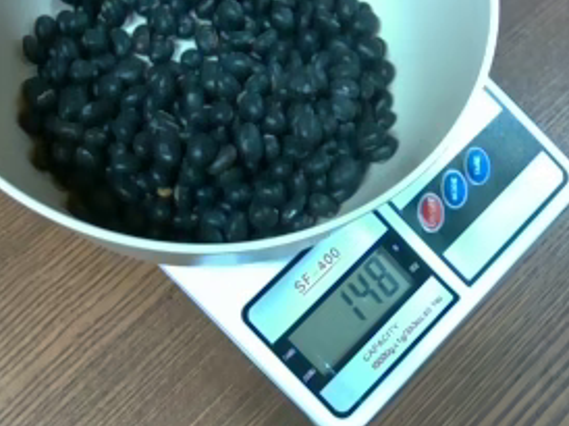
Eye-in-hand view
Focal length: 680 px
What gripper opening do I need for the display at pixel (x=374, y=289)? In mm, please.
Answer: Approximately 21 mm.
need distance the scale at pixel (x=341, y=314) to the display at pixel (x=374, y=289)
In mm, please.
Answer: Approximately 17 mm.
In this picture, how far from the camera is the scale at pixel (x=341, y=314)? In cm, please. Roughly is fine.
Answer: Approximately 25 cm.
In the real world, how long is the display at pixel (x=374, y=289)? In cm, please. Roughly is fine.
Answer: Approximately 5 cm.
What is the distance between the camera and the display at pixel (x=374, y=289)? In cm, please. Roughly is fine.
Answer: Approximately 26 cm.
